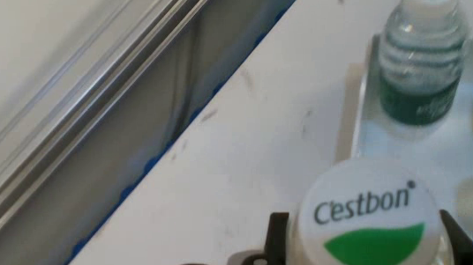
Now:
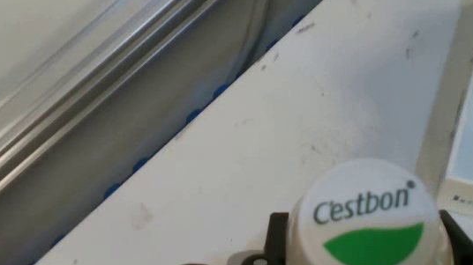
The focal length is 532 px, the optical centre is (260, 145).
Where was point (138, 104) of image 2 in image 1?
[70, 189]
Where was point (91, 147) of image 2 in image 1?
[26, 239]
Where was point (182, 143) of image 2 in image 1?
[102, 242]
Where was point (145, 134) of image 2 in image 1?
[83, 214]
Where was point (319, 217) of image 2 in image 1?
moved
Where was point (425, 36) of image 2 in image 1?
[318, 113]
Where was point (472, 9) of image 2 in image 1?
[356, 84]
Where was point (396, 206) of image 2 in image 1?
moved
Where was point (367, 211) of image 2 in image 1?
moved
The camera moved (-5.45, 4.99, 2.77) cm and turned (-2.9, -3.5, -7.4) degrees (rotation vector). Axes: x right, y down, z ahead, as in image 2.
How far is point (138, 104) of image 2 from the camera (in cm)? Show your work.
Match in image 1: (70, 189)
Lens distortion: small
Without the rotation = (70, 189) rotated by (2.9, 3.5, 7.4) degrees = (104, 139)
Disparity in y = 139 - 104 = 35 px
Pixels from centre = 139 - 145 = -6 px
Depth = (focal length · move down - pixels from centre · move ahead) / disparity = (532 · 4.99 - (-6) · 2.77) / 35 = (2654.68 - (-16.62)) / 35 = 2671.3 / 35 = 76.3 cm
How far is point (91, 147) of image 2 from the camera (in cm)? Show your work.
Match in image 1: (26, 239)
Lens distortion: small
Without the rotation = (26, 239) rotated by (2.9, 3.5, 7.4) degrees = (57, 182)
Disparity in y = 182 - 147 = 35 px
Pixels from centre = 182 - 145 = 37 px
Depth = (focal length · move down - pixels from centre · move ahead) / disparity = (532 · 4.99 - 37 · 2.77) / 35 = (2654.68 - 102.49) / 35 = 2552.19 / 35 = 72.9 cm
